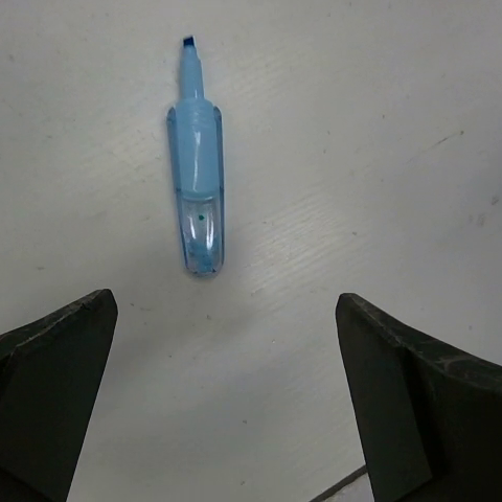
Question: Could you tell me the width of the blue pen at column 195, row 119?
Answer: Somewhere near 2.5cm.

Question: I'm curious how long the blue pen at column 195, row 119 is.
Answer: Around 11.9cm, longest side.

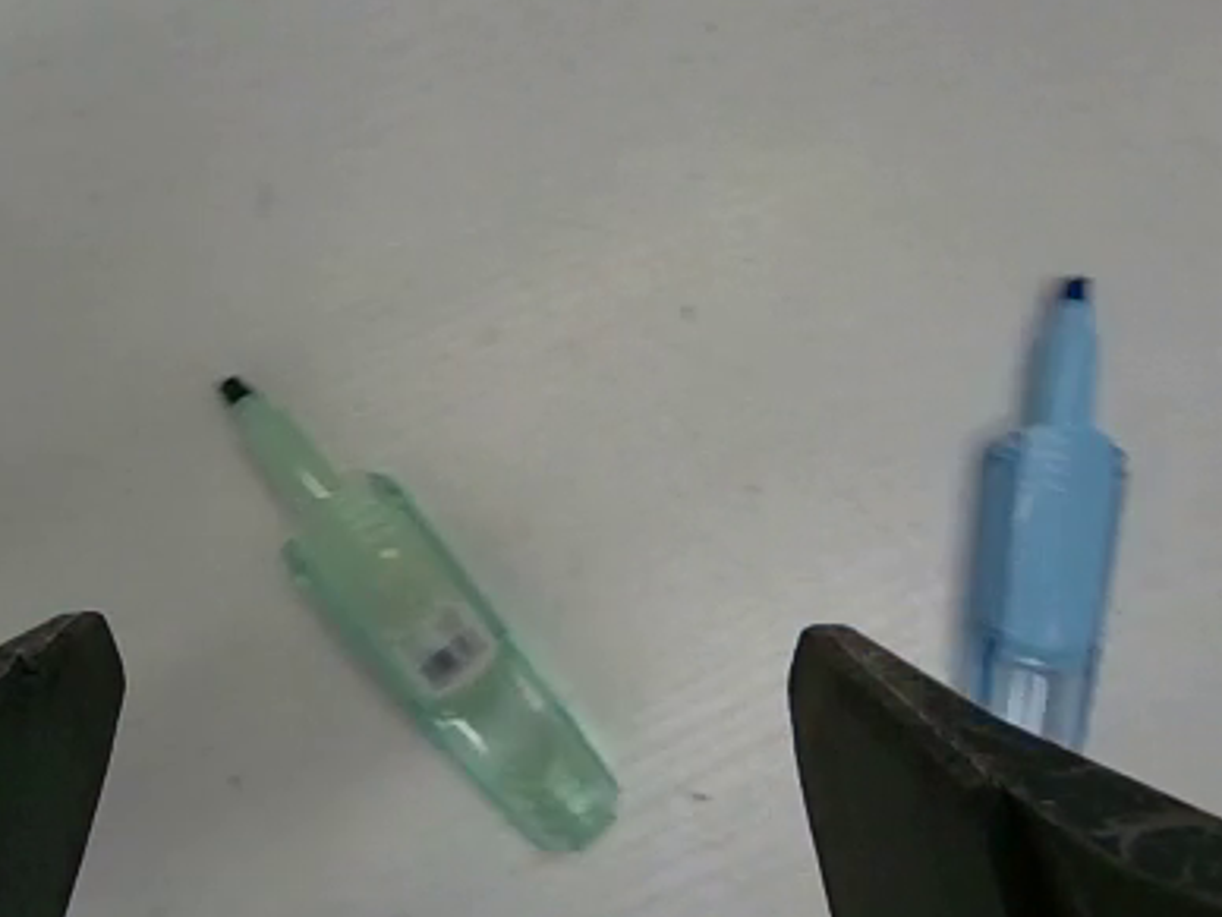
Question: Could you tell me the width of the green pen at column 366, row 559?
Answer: Somewhere near 2.7cm.

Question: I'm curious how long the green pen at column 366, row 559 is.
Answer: Around 11.5cm, longest side.

